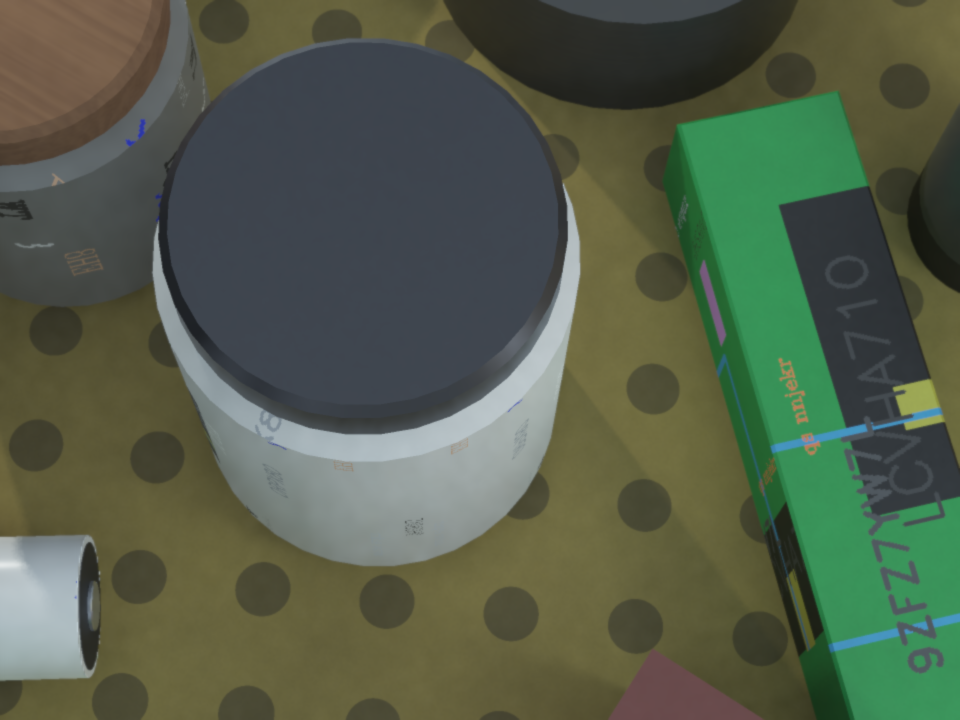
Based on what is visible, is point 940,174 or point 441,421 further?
point 940,174

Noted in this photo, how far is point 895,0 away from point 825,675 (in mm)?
189

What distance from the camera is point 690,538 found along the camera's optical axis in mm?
497

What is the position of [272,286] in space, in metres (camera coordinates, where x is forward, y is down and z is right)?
(0.388, -0.014, -0.040)

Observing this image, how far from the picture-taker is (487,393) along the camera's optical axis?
39.5cm

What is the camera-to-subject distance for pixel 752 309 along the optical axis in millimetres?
477

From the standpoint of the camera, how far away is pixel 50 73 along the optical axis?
1.391ft

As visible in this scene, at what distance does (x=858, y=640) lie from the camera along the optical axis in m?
0.453

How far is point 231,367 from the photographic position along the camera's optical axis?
0.383 metres

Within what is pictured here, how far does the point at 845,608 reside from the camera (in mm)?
455

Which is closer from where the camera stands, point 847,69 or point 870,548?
point 870,548

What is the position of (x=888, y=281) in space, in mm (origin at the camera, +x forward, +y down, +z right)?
(480, -19, 96)

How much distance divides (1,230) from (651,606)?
0.177 meters

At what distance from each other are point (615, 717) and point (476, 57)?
7.56 inches

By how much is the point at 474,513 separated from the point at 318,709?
0.206 feet

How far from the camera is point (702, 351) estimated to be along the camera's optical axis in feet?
1.679

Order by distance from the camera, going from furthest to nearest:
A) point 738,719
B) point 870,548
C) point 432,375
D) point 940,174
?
point 940,174 → point 870,548 → point 738,719 → point 432,375
